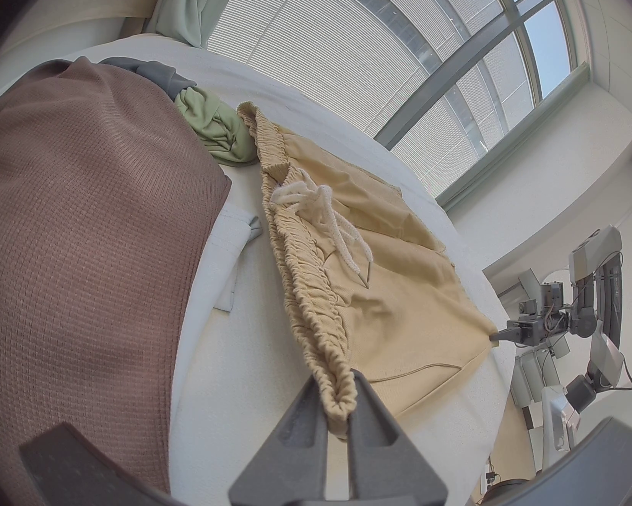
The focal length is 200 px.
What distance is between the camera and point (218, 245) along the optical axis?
129 mm

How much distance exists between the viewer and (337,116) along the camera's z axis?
88.6 cm

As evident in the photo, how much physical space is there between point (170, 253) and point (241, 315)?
5.7 centimetres

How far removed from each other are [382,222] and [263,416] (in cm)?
24.7

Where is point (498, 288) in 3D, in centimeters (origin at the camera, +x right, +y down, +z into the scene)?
(214.5, 38.9, 174.4)

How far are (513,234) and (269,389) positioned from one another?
220.7 centimetres

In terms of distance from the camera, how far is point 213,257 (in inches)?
4.79

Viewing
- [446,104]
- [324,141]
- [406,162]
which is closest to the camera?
[324,141]

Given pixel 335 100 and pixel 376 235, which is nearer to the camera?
pixel 376 235

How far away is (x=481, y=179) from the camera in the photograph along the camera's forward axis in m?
1.490

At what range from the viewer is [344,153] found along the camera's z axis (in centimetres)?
46.4

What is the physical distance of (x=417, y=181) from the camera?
1126 mm

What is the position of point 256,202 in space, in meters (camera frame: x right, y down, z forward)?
(-0.058, -0.050, 0.189)

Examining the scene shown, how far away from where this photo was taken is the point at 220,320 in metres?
0.111

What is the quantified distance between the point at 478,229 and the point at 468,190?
40.0 centimetres

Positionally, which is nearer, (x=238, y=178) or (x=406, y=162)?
(x=238, y=178)

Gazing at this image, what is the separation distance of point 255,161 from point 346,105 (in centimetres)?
127.5

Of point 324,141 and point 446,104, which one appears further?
point 446,104

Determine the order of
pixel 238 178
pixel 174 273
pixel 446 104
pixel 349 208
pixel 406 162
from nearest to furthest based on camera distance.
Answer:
1. pixel 174 273
2. pixel 238 178
3. pixel 349 208
4. pixel 446 104
5. pixel 406 162

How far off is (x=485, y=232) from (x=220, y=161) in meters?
2.184

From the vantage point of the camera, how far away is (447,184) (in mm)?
1740

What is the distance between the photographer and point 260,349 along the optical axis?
0.113 metres

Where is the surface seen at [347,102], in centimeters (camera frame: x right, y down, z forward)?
(18.6, -98.9, 111.0)
